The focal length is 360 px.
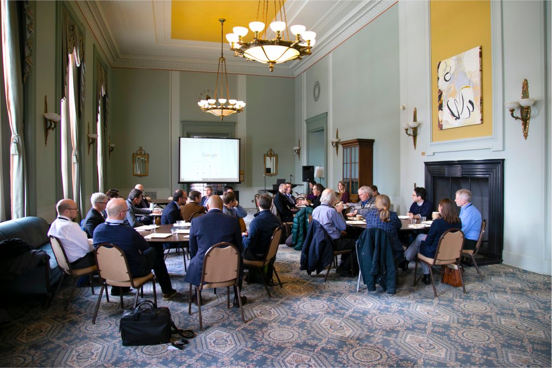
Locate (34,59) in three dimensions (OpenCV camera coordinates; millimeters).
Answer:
(-3695, -1907, 5555)

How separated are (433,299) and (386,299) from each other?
55 centimetres

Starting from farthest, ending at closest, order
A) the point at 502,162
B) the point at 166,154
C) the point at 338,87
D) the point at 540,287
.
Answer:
the point at 166,154 → the point at 338,87 → the point at 502,162 → the point at 540,287

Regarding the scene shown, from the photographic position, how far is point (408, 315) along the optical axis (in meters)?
3.87

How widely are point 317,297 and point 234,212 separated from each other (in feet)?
7.13

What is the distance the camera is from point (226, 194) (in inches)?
226

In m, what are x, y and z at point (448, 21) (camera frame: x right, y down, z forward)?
(3.33, -3.12, 6.98)

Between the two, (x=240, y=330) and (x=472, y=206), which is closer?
(x=240, y=330)

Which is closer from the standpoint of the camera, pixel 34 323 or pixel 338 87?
pixel 34 323

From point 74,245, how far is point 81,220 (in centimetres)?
444

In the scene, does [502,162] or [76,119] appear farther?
[76,119]

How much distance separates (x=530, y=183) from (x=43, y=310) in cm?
678

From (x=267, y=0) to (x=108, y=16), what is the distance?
4678 millimetres

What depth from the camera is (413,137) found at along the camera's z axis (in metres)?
7.93

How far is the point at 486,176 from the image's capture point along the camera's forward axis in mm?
6293

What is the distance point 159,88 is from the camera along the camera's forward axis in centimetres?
1386

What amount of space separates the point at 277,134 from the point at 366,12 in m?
6.43

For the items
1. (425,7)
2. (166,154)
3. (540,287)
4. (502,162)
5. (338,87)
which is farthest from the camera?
(166,154)

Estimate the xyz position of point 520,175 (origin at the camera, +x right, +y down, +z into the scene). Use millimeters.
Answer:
(3850, -136, 5711)

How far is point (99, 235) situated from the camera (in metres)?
3.68

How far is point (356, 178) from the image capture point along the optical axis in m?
9.63

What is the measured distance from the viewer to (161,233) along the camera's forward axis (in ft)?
15.6

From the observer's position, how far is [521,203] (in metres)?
5.73
